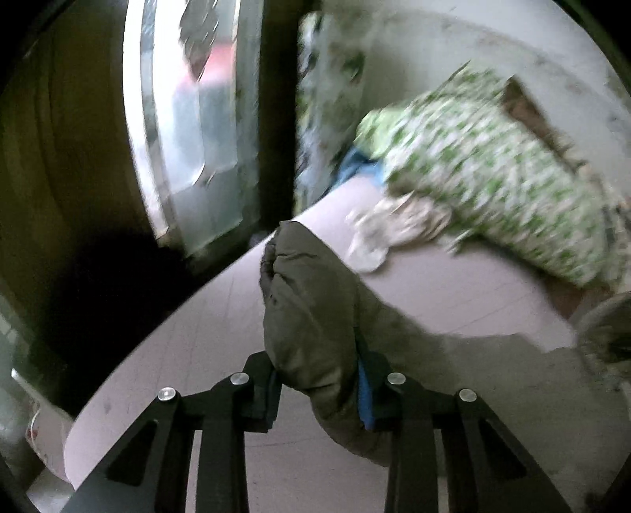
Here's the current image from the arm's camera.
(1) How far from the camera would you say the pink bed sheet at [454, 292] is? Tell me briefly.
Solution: Its depth is about 31.3 cm.
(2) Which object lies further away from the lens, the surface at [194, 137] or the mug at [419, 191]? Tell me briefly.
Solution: I can't find the mug in this picture.
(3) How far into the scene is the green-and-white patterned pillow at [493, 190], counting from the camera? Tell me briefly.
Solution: The camera is 29.8 cm from the green-and-white patterned pillow at [493, 190].
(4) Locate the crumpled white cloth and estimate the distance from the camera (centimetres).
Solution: [398, 225], 37.9 cm
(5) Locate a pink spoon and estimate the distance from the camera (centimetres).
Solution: I don't see any pink spoon in this image.
